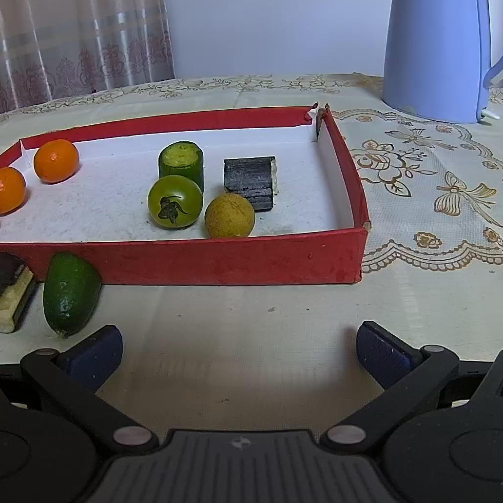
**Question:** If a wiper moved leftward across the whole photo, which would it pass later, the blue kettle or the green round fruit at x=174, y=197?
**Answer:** the green round fruit

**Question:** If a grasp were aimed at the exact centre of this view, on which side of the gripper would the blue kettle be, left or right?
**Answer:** right

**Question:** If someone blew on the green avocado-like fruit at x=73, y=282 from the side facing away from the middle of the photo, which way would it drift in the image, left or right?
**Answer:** right

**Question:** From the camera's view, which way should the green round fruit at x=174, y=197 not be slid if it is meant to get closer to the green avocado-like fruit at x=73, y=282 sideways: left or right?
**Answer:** right

